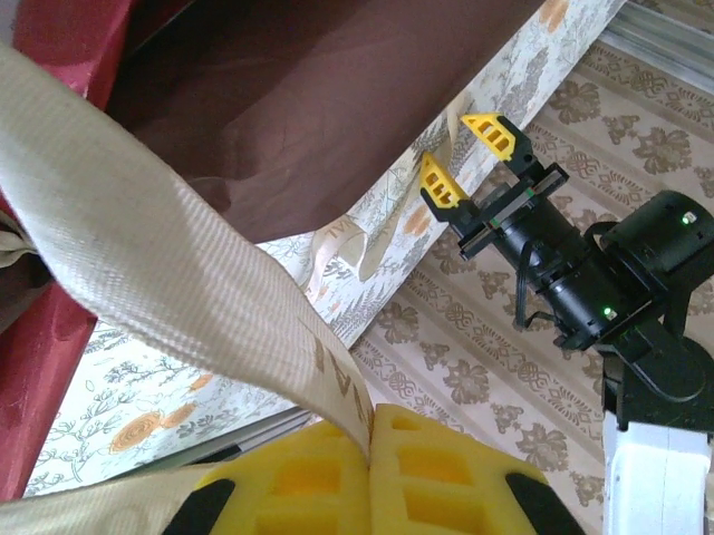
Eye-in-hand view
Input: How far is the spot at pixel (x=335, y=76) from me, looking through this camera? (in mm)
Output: The spot at pixel (x=335, y=76) sits about 103 millimetres away.
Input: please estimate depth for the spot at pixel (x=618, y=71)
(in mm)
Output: About 619 millimetres from the camera.
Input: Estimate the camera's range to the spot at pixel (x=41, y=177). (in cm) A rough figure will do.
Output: Close to 5 centimetres.
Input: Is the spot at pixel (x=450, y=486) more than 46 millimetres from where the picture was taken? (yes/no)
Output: yes
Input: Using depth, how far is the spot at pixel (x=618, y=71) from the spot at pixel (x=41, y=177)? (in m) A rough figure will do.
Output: They're about 0.75 metres apart.
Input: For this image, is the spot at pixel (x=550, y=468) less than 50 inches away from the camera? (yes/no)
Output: yes
